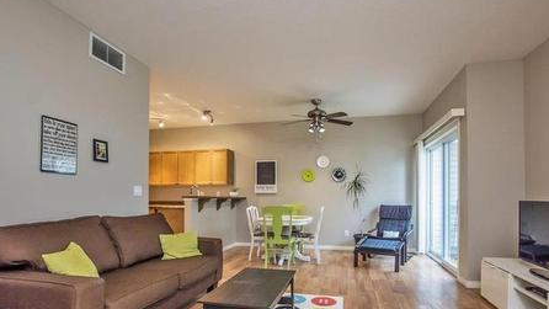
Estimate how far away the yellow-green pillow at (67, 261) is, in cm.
222.9
